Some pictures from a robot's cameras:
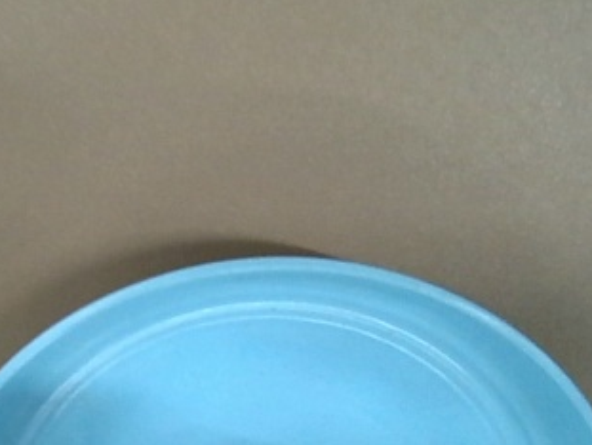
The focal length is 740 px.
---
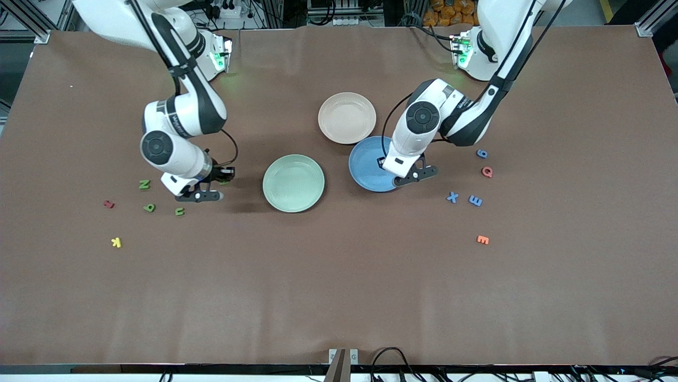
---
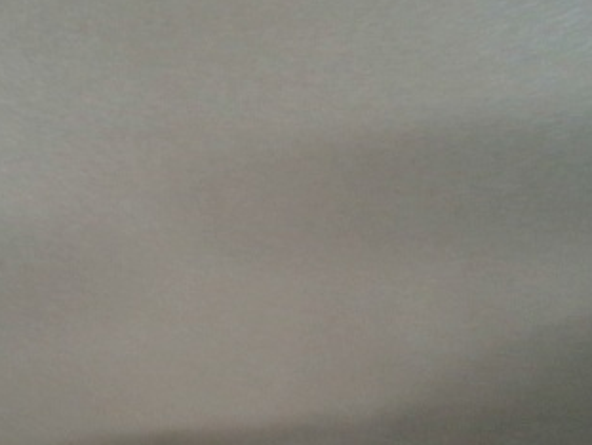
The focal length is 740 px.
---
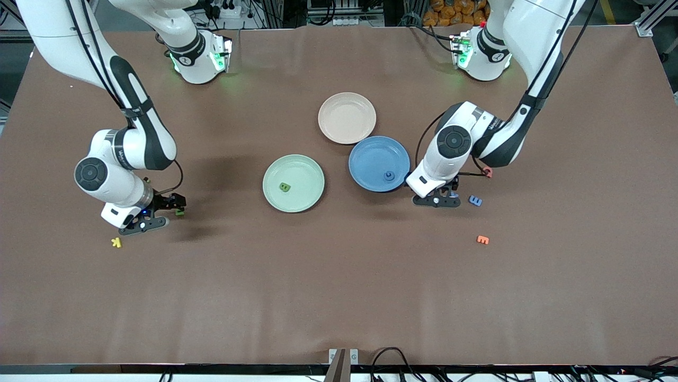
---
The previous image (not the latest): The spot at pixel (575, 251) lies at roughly 7.9 in from the camera.
